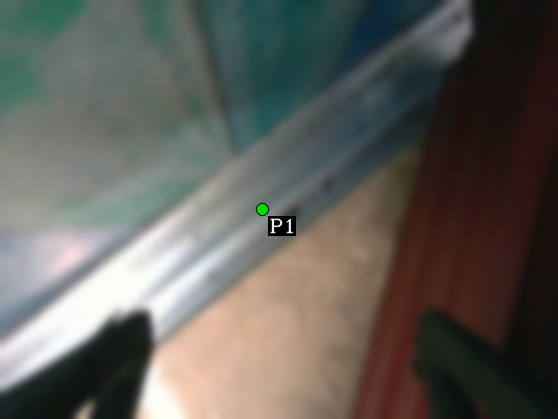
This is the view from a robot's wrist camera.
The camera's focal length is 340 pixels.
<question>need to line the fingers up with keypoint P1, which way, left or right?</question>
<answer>left</answer>
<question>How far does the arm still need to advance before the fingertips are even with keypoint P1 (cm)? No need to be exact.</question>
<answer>12</answer>
